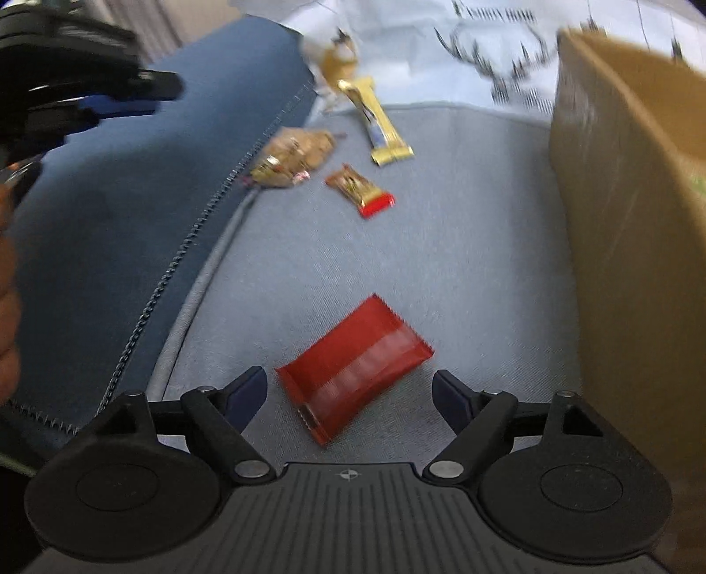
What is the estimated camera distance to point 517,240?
213 millimetres

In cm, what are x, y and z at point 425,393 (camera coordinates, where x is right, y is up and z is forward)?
(4.2, -5.3, 17.5)

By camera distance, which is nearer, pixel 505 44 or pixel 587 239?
pixel 587 239

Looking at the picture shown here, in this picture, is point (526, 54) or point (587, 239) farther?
point (526, 54)

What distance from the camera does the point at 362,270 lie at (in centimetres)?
23.2

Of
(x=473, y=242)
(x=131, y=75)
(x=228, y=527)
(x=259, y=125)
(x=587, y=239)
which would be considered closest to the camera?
(x=228, y=527)

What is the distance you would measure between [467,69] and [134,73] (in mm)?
443

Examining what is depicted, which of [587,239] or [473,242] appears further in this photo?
[473,242]

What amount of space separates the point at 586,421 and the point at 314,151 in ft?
1.009

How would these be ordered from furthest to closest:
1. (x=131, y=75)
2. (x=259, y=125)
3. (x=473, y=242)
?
(x=259, y=125) > (x=473, y=242) > (x=131, y=75)

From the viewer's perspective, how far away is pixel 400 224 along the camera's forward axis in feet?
0.808

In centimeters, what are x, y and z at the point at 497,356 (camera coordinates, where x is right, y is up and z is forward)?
(8.5, -3.4, 17.5)

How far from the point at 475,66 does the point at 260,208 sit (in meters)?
0.370

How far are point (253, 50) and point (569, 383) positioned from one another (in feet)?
1.405

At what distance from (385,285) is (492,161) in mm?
160

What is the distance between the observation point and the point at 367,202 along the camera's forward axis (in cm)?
25.6

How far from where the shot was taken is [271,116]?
0.332m

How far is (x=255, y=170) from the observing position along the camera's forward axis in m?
0.297

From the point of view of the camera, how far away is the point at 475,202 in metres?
0.241

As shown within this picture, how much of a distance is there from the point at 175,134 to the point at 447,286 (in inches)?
9.40

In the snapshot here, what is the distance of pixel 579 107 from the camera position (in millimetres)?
159

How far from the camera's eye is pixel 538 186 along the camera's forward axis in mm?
235

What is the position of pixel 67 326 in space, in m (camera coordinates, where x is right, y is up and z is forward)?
(-0.177, -0.019, 0.150)
